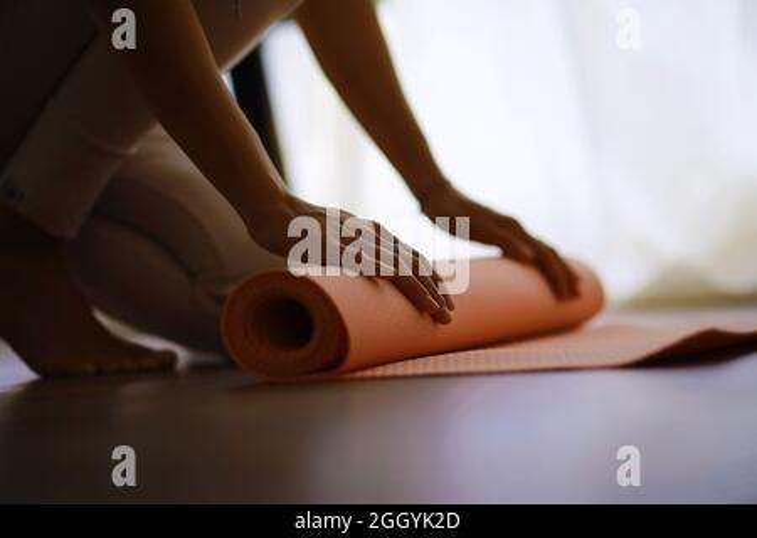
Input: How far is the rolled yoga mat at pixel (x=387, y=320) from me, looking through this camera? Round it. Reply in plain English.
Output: Maybe 1.5 meters.
